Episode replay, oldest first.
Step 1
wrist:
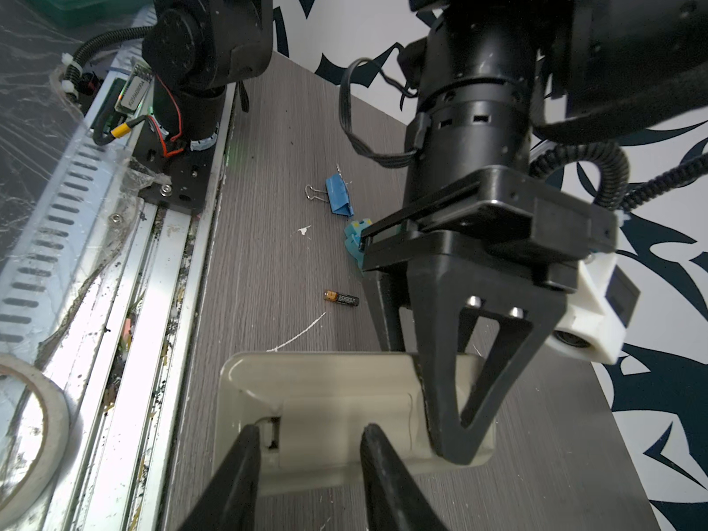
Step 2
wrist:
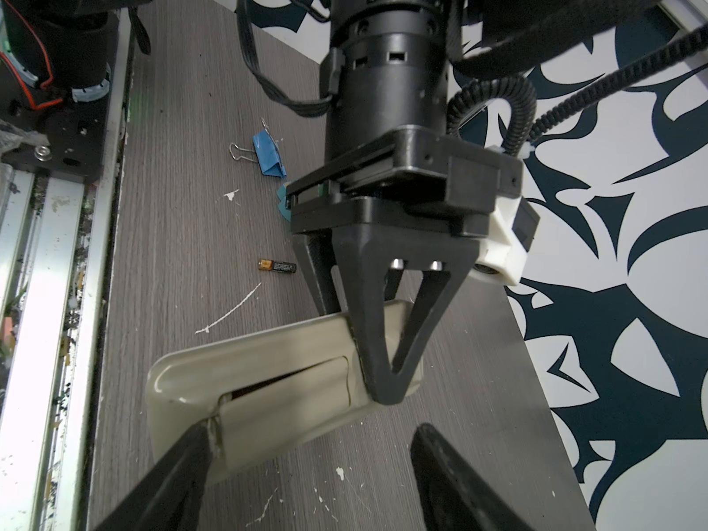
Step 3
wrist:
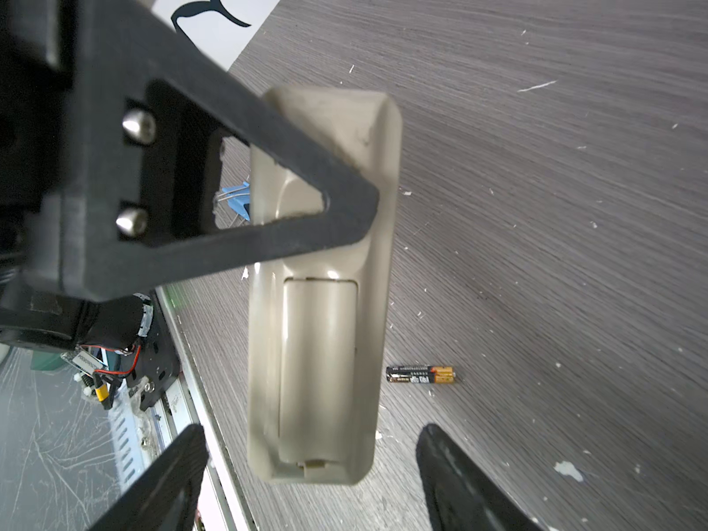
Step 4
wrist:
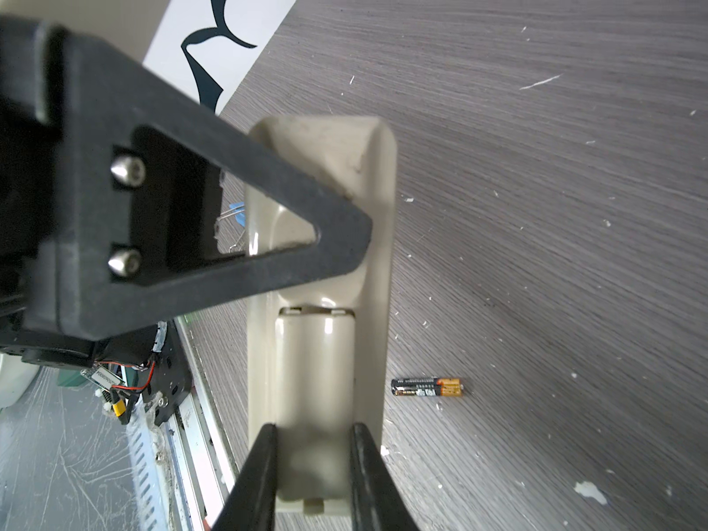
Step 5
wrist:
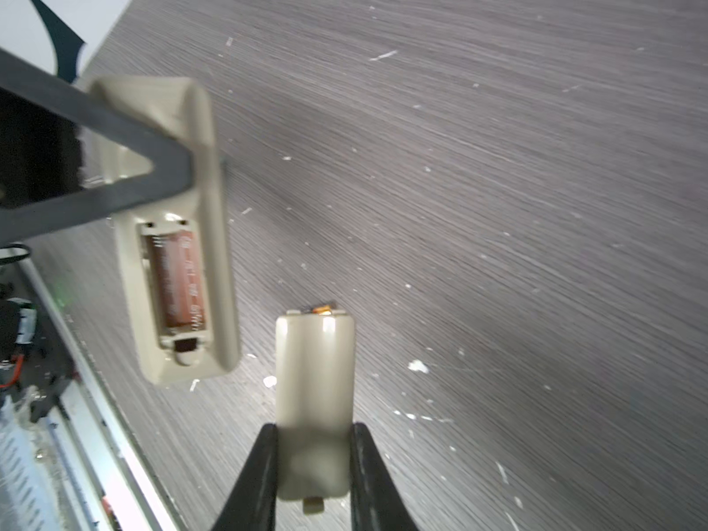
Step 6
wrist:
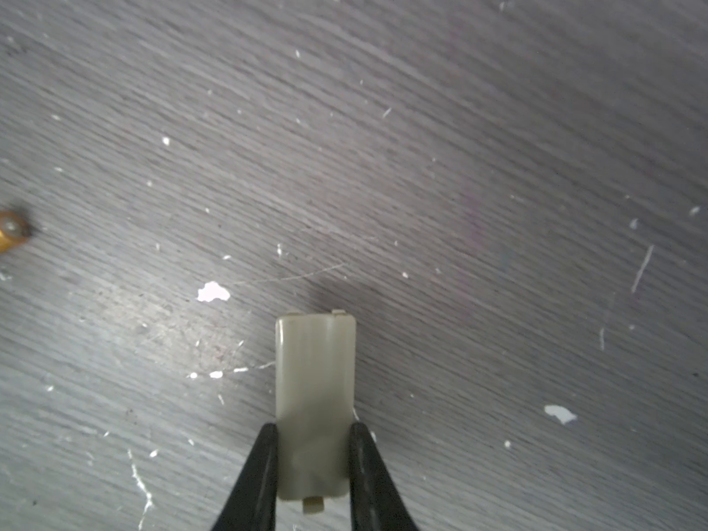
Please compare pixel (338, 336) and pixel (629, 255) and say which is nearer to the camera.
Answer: Pixel (338, 336).
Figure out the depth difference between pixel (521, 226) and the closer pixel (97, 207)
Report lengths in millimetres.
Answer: 24 mm.
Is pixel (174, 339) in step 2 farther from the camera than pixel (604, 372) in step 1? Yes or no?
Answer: No.
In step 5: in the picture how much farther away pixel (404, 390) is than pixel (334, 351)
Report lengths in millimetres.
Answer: 107 mm.
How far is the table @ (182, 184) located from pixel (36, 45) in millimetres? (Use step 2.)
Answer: 131 mm.
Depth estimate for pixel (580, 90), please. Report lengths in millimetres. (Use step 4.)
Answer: 226 mm.
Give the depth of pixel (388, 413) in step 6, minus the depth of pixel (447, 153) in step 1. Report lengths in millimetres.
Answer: -29 mm.
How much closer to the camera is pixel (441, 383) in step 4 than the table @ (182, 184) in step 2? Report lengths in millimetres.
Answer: 84 mm.
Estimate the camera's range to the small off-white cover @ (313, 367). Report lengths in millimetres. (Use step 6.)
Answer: 86 mm.
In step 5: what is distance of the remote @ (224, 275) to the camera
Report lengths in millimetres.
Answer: 136 mm.
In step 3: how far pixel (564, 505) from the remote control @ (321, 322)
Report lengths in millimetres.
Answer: 168 mm.
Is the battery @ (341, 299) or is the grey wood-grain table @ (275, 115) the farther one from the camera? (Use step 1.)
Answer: The grey wood-grain table.
